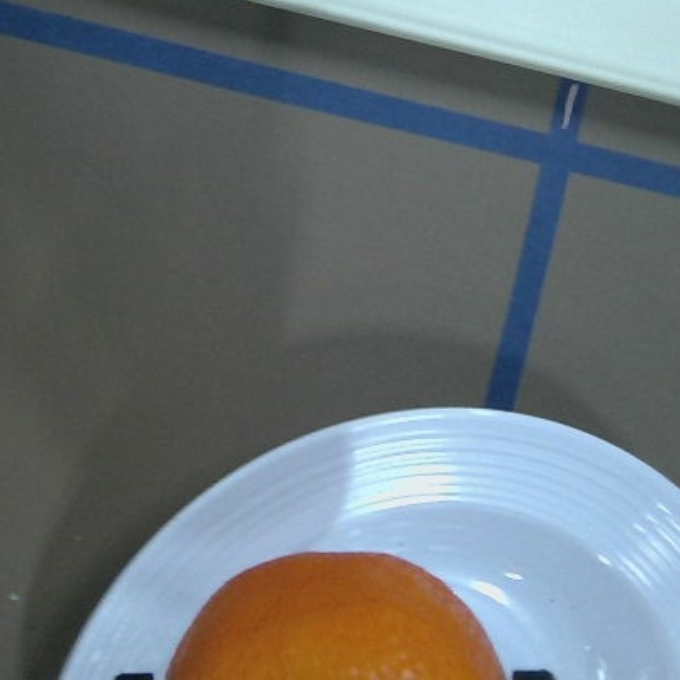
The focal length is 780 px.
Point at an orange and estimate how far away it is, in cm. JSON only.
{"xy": [337, 623], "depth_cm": 14.8}
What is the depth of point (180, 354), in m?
0.245
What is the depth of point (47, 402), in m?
0.240
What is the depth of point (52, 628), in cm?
24.1
